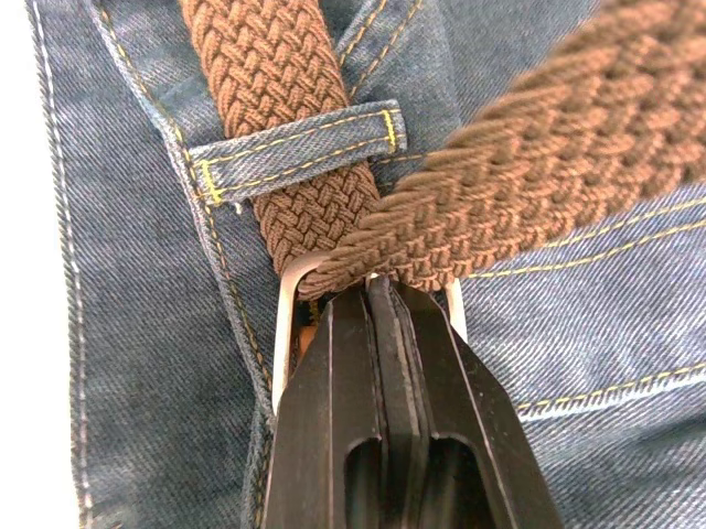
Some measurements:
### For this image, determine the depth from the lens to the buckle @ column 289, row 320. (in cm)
8.7 cm.

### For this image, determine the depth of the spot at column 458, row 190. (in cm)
6.8 cm.

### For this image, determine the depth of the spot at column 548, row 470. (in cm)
10.2 cm.

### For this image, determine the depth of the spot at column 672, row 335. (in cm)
10.5 cm.

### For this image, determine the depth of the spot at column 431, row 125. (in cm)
11.3 cm.

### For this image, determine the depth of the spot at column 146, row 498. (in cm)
8.8 cm.

